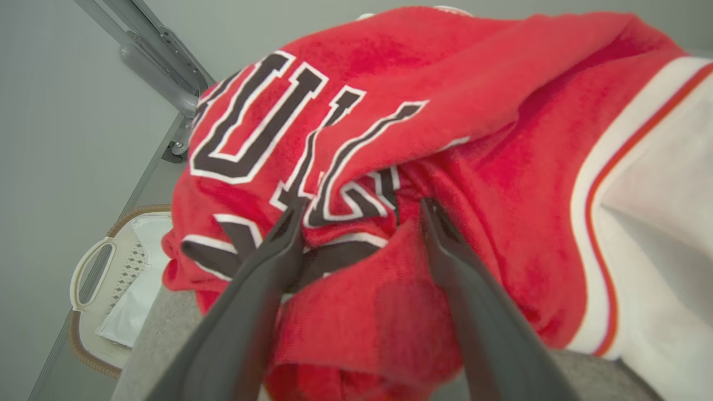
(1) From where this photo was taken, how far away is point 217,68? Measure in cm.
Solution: 64 centimeters
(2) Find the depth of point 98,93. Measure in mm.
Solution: 480 millimeters
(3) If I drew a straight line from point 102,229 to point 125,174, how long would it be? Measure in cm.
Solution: 11 centimeters
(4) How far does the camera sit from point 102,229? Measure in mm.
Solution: 497 millimeters
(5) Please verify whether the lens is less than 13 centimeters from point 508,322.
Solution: Yes
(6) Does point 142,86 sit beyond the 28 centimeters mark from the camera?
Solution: Yes
